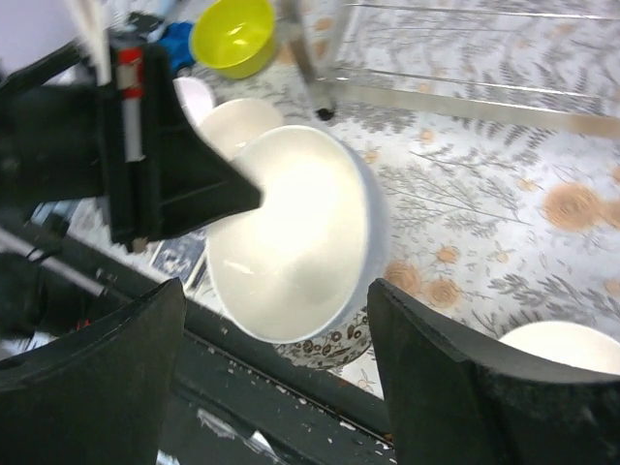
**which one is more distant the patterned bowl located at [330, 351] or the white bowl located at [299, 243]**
The patterned bowl is deeper.

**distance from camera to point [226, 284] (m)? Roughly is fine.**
Approximately 0.25 m.

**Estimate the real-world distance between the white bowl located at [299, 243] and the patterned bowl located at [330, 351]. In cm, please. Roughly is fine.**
Just about 15 cm.

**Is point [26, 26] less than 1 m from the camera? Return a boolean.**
true

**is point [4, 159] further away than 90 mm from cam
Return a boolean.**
true

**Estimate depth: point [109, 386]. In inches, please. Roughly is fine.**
It's about 3 in away.

